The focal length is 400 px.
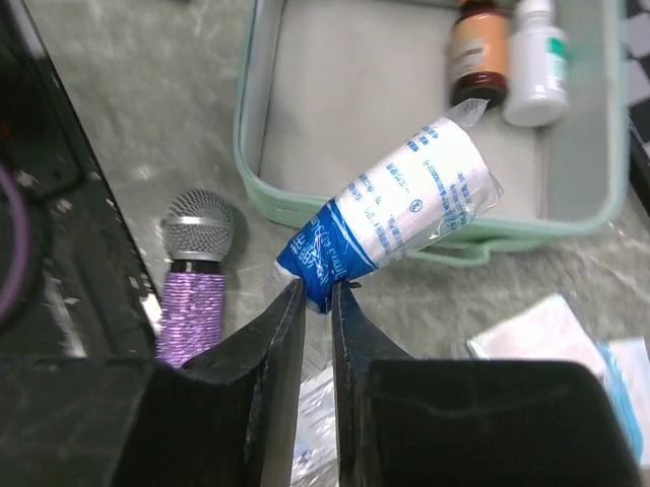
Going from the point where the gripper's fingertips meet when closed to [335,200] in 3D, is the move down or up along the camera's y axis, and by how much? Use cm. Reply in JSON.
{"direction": "up", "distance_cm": 3.3}

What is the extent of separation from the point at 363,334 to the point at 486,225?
0.18 metres

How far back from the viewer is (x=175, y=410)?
0.130 feet

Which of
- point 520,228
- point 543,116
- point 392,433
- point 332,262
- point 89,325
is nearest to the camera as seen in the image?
point 392,433

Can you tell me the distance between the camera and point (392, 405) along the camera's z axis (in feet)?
0.10

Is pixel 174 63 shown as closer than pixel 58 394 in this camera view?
No

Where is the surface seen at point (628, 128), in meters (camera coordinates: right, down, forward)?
(0.250, -0.096, 0.333)

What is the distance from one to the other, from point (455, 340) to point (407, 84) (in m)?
0.22

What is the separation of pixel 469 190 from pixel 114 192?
28.2 cm

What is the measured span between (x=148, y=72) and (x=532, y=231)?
1.050 feet

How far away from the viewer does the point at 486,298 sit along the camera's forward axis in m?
0.32

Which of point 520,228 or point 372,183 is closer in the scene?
point 372,183

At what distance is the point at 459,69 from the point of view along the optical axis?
308 millimetres

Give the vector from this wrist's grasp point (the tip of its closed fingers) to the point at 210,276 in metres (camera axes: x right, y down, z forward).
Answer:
(-0.078, 0.005, 0.121)

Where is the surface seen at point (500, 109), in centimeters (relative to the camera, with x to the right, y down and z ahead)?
(14.1, -11.2, 33.3)

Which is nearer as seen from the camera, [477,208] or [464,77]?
[477,208]

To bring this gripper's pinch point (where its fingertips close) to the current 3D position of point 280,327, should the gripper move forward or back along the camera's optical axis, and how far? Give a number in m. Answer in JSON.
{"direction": "back", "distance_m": 0.051}

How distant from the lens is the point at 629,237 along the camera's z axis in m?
0.34

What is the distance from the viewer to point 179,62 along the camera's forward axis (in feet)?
1.09

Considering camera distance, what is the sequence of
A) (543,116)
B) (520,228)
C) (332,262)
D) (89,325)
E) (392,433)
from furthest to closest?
(543,116) > (89,325) > (520,228) > (332,262) > (392,433)

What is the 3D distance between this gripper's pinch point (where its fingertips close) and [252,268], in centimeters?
17.1

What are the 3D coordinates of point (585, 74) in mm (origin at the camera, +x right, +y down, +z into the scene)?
(188, -125, 294)

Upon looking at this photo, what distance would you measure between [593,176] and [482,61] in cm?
11.6

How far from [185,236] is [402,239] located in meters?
0.18

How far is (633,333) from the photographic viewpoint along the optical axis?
328mm

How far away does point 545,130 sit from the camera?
0.33 meters

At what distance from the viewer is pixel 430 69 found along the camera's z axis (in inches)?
13.45
